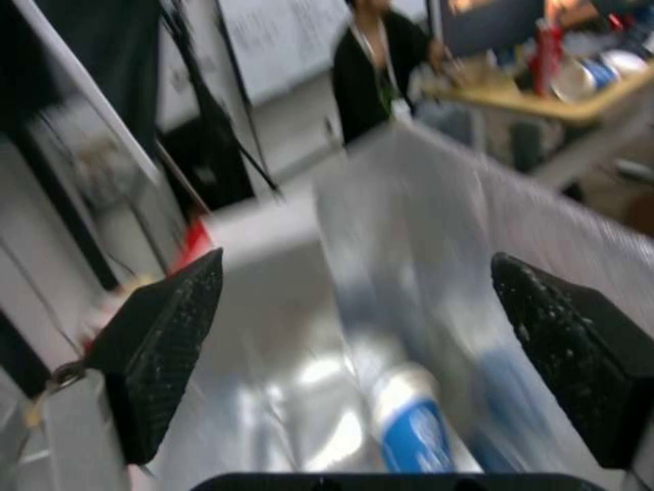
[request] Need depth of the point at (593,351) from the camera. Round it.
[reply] 3 inches
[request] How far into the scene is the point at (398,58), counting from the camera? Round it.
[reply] 65 inches
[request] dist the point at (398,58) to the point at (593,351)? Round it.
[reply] 69 inches
